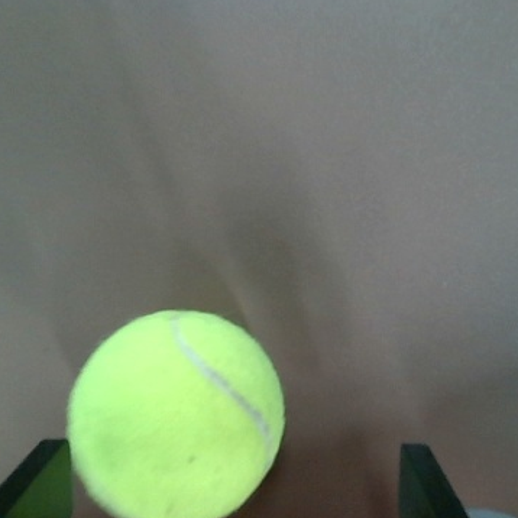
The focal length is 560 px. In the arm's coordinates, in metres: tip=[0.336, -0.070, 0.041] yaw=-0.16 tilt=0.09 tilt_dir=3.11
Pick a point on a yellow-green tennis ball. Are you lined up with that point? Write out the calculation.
Yellow-green tennis ball: at (175, 405)
Spot straight below the gripper: (240, 456)
Offset right in the picture ≈ -0.017 m
Offset up in the picture ≈ 0.018 m
Picture right, in the arm's axes = (cos(yaw), sin(yaw)) = (cos(-0.16), sin(-0.16)) = (0.987, -0.159)
Picture up, in the arm's axes = (-sin(yaw), cos(yaw)) = (0.159, 0.987)
Move = offset right · picture right + offset up · picture up = -0.017 · (0.987, -0.159) + 0.018 · (0.159, 0.987) = (-0.014, 0.020) m
Target = tip + move = (0.336, -0.070) + (-0.014, 0.020) = (0.322, -0.050) m
Length of the move = √((-0.014)² + 0.020²) = 0.024 m
Lined up (within 0.02 m)? 0.024 ≥ 0.02, so no
